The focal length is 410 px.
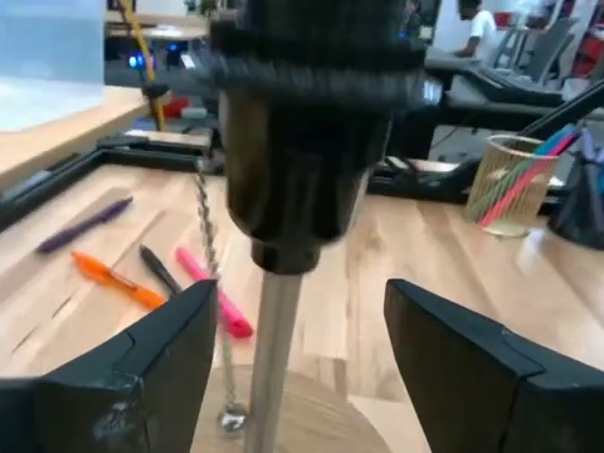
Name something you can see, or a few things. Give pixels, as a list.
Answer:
- post (269, 365)

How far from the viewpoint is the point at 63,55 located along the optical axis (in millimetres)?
677

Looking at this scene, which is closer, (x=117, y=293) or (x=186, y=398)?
(x=186, y=398)

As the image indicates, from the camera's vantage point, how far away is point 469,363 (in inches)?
2.83

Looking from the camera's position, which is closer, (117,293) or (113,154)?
(117,293)

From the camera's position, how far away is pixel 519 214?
1.615 feet

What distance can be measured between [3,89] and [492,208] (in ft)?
2.433

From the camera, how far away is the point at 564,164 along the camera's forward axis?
22.71 inches

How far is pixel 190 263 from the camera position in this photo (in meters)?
0.363

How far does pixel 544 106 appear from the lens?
0.932m

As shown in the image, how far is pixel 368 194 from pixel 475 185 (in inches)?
5.18

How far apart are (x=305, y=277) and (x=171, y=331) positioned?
1.008ft

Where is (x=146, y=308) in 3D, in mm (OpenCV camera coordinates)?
(-124, 66, 315)

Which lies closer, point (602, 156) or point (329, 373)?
point (329, 373)

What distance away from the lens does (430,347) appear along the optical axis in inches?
3.32

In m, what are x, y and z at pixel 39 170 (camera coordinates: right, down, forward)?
(-0.380, -0.081, 0.556)

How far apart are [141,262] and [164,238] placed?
4.8 centimetres

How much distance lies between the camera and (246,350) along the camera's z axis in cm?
28.7
